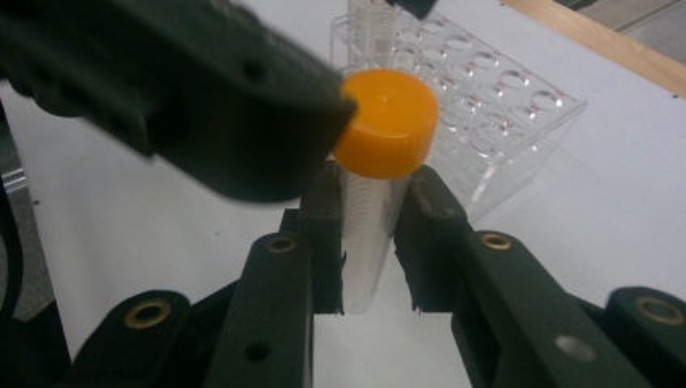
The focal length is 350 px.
From the camera's point of view, is the spot at (x=615, y=154) or the spot at (x=191, y=228) farther away? Answer: The spot at (x=615, y=154).
Give me the direct distance from the spot at (x=393, y=338) to the spot at (x=615, y=154). Answer in centimeters. Roughly is fine. Answer: Looks like 24 cm.
need distance the spot at (x=641, y=39) to the spot at (x=191, y=228)
Answer in centimeters. Roughly is fine. Answer: About 222 cm.
